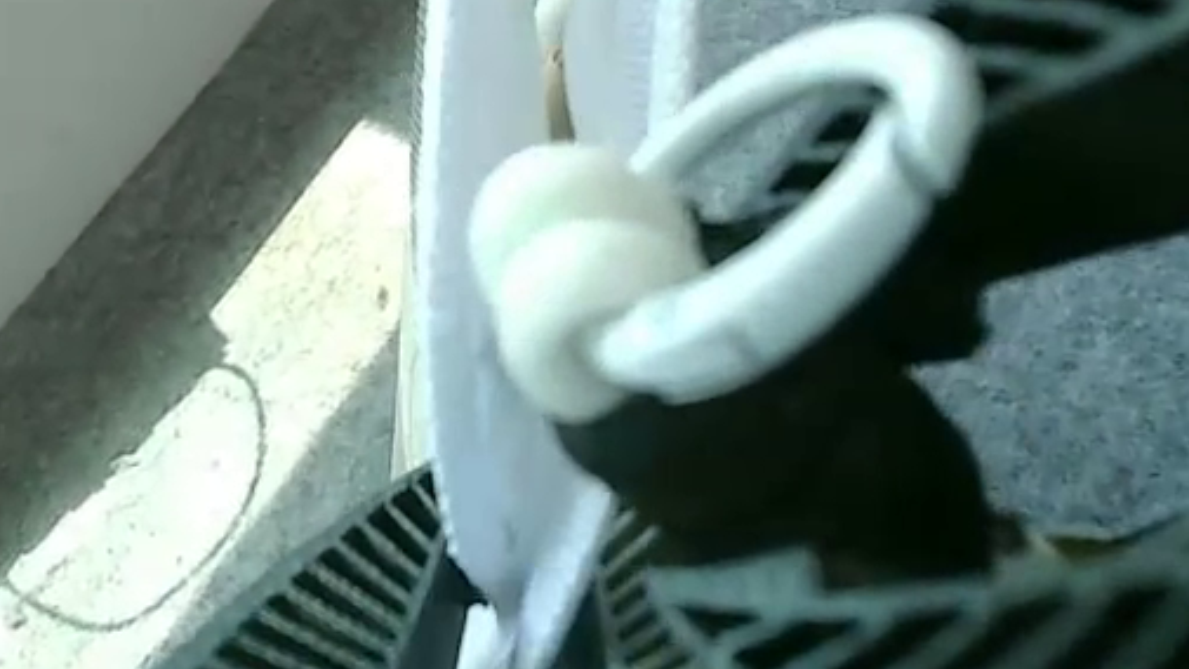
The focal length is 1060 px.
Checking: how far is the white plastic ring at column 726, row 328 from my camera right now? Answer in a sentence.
The camera sees the white plastic ring at column 726, row 328 at a depth of 0.051 m.
